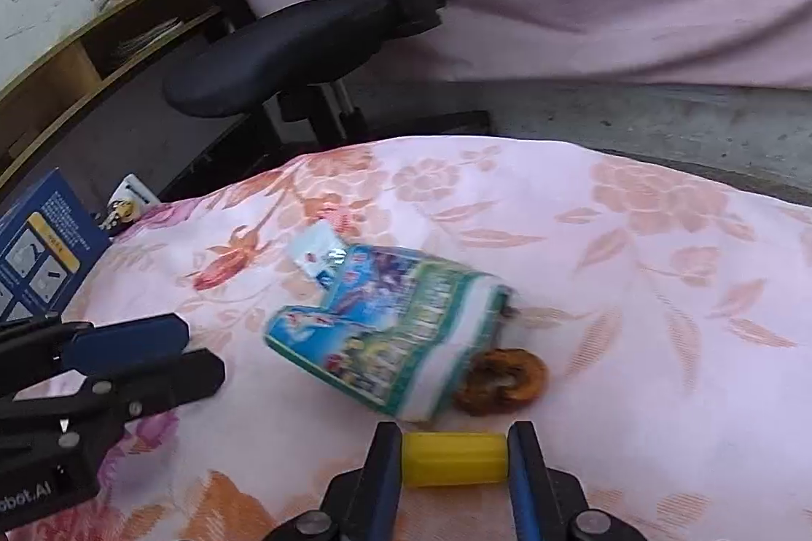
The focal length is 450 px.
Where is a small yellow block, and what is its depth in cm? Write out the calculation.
Pixel: (455, 459)
Edges: (454, 431), (454, 487)
Apparent size = 487 - 431 = 56 px
Actual size ≈ 1.5 cm
Depth = focal length * actual size / apparent size = 450 * 1.5 / 56 = 12.1 cm
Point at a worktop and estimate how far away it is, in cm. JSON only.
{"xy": [714, 330], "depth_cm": 13.1}
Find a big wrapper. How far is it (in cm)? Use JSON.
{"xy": [386, 337], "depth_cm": 13.3}
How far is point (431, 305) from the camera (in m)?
0.140
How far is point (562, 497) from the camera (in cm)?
8.5
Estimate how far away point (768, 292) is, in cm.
13.3
